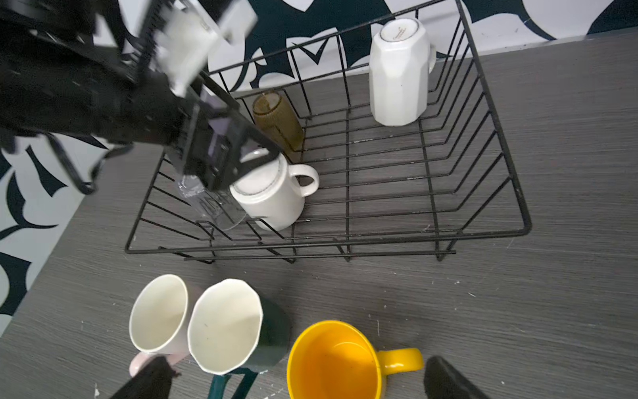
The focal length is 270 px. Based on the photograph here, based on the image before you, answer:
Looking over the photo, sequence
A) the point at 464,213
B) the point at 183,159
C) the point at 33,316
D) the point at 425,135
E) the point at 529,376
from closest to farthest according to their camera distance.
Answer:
1. the point at 183,159
2. the point at 529,376
3. the point at 464,213
4. the point at 425,135
5. the point at 33,316

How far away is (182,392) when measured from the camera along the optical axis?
0.334 metres

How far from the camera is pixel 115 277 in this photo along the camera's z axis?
0.467 meters

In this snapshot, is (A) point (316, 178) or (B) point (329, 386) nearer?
(B) point (329, 386)

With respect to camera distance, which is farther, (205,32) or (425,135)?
(425,135)

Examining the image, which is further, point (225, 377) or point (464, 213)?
point (464, 213)

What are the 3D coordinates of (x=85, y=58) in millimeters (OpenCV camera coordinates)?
(-168, -95, 185)

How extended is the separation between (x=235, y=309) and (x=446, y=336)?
0.239 metres

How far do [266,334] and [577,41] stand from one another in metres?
0.597

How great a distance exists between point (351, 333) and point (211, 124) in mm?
224

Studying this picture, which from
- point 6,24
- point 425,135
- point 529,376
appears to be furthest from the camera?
point 425,135

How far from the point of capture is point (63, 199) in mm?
637

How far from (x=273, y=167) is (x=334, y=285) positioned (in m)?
0.167

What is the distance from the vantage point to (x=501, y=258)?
32.3 cm

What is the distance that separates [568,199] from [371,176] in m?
0.232

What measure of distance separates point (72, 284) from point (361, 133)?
62.6 cm

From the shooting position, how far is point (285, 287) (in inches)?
14.62

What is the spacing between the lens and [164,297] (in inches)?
12.68

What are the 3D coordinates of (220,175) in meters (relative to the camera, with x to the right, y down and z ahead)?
(-0.092, -0.021, 0.242)

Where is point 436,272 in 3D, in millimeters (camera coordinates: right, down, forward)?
(142, 85, 333)

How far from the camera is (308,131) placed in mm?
514

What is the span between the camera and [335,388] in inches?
11.41

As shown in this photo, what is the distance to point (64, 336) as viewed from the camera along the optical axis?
43.2cm
